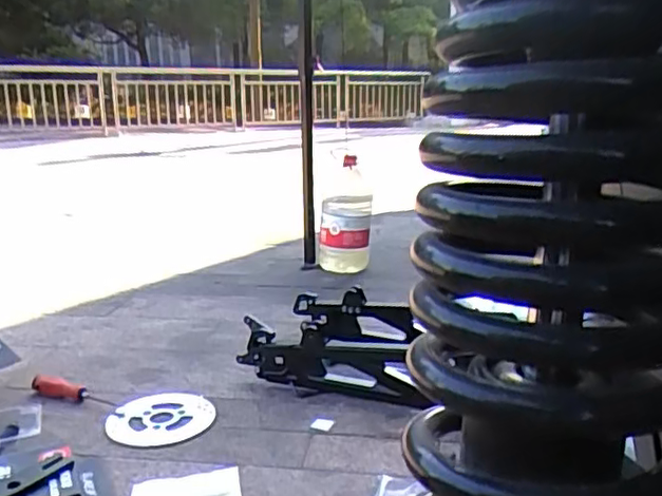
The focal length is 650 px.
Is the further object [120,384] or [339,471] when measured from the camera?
[120,384]

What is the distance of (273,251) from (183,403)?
3.424ft

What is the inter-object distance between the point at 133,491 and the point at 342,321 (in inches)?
23.61

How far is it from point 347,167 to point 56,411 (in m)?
1.144

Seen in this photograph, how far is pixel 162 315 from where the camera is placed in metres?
1.545

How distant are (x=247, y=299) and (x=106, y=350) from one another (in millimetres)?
412

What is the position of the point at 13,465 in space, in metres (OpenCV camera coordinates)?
(-0.423, 0.290, 0.869)

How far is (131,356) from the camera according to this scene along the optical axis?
1.315 meters

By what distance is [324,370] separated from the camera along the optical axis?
1.146 meters

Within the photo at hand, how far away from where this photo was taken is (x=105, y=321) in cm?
147.7

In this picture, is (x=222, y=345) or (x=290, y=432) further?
(x=222, y=345)

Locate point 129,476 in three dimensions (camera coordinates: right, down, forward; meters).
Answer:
(-0.277, 0.314, 0.898)

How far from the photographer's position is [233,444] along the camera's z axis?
1004 mm

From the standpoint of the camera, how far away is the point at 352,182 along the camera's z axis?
1955 millimetres

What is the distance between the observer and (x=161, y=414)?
107.1cm

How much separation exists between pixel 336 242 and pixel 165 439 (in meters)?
0.999

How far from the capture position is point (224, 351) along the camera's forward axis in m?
1.332

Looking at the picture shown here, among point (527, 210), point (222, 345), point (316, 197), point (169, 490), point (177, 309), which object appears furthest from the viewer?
point (316, 197)

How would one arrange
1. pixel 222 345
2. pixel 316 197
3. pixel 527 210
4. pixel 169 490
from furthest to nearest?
pixel 316 197
pixel 222 345
pixel 169 490
pixel 527 210

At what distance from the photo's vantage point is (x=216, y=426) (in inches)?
41.05

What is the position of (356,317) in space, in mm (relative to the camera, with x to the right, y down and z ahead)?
(52, 143, 1349)

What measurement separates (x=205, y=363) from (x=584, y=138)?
1241mm

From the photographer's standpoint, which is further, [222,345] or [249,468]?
[222,345]
